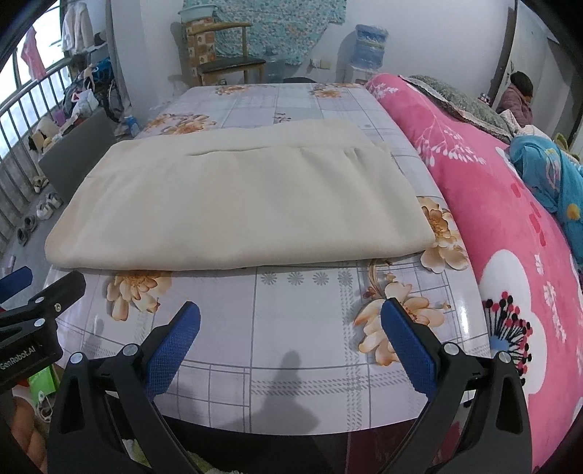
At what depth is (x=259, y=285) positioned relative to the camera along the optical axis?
0.673ft

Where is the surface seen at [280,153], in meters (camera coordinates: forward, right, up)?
(0.260, -0.010, 0.106)

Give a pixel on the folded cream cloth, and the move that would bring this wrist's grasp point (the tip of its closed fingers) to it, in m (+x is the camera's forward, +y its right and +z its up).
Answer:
[237,204], offset (0.090, -0.053, 0.073)

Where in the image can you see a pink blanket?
(510, 225)

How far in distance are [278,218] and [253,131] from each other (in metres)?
0.164

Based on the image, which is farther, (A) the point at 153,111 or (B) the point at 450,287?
(A) the point at 153,111

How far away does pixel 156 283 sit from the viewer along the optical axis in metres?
0.200

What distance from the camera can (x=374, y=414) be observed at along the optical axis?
0.447 ft

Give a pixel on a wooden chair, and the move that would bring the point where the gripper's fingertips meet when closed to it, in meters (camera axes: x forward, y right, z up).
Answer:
[226,62], offset (0.956, -0.412, 1.211)

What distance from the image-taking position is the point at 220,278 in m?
0.207

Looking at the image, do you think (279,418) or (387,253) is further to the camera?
(387,253)

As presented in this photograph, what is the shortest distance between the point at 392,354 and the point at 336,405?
6.7 cm

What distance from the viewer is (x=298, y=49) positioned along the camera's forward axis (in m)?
1.343

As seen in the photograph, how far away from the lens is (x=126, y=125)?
1.245m

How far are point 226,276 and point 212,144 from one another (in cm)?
18.4

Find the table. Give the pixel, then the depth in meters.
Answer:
(309, 318), 0.189 meters

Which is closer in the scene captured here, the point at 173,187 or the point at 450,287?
the point at 450,287

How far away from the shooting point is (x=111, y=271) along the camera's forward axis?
0.202 meters

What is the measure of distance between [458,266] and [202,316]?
0.273 m

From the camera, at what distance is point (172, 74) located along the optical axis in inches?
50.69

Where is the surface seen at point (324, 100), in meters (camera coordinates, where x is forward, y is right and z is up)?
(0.477, 0.088, 0.350)
